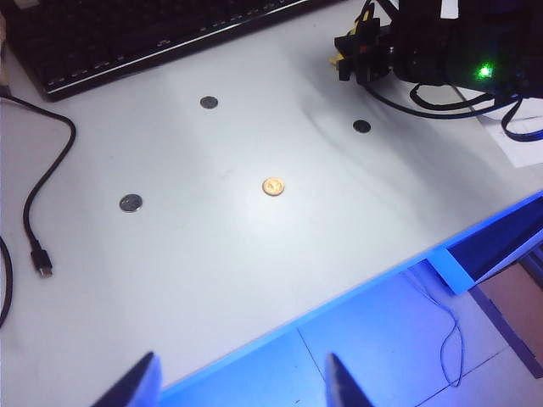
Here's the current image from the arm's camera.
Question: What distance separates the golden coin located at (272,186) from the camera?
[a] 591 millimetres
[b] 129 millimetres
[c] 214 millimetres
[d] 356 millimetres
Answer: [d]

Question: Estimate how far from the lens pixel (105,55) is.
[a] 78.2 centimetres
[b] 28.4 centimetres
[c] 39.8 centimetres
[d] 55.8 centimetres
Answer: [c]

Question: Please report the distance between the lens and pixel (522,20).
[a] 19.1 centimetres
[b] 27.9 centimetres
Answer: [b]

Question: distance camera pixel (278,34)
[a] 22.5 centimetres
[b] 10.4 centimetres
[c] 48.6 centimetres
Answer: [c]

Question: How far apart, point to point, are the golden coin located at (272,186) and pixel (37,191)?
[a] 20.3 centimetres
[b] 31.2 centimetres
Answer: [a]

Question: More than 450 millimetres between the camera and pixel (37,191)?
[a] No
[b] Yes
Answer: [a]

